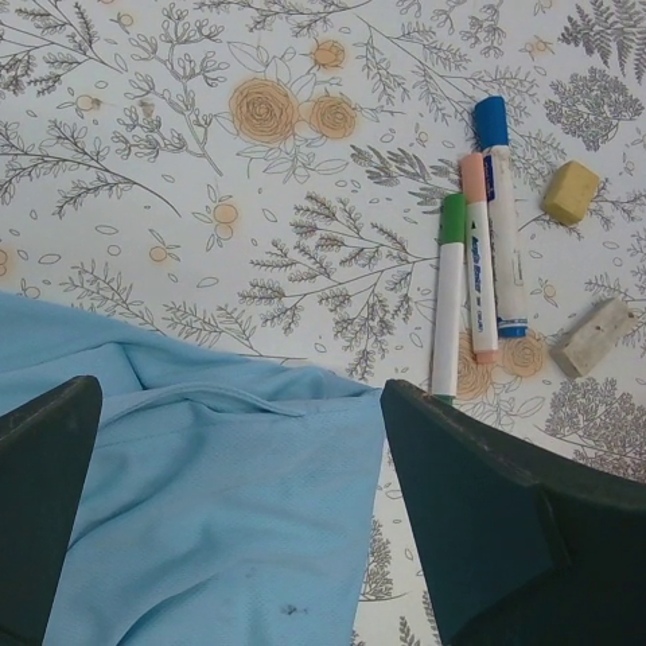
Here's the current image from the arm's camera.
The gripper tips — how far from the blue cloth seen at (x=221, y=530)?
[A] 5 centimeters [B] 8 centimeters [C] 12 centimeters [D] 19 centimeters
Answer: [C] 12 centimeters
